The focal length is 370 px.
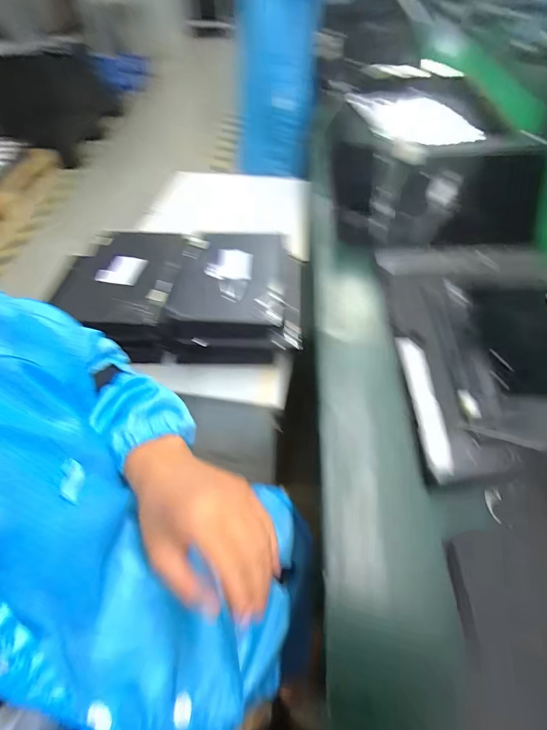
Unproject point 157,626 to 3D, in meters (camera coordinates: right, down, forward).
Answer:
(-0.102, 0.231, 0.325)

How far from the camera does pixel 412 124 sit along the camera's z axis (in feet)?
2.661

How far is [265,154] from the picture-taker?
4.204 ft

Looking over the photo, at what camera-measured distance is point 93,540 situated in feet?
0.921

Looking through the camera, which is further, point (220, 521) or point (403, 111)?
point (403, 111)

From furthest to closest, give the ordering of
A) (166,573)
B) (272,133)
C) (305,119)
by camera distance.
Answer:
(272,133) > (305,119) > (166,573)

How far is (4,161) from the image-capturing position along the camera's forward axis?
1.863 meters

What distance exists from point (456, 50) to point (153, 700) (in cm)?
207.5

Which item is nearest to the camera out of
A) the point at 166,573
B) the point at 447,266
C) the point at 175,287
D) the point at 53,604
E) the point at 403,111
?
the point at 53,604

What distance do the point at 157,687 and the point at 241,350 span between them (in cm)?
45.4

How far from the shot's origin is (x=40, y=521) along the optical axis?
0.231m

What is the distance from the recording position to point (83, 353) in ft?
1.212

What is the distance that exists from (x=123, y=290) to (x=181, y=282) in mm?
98

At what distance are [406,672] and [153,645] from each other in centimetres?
21.5

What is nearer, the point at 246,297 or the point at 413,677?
the point at 413,677

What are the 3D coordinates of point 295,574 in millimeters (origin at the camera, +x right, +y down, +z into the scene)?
(31, 292, 514)

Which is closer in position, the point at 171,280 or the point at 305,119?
the point at 171,280

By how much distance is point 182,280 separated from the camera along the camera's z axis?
62.7 centimetres

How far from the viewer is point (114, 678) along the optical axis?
273 mm

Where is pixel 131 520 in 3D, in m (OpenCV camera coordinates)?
(-0.132, 0.144, 0.341)

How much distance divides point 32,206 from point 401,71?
5.787 ft

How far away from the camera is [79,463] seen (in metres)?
0.277

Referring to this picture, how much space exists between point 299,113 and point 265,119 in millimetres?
177
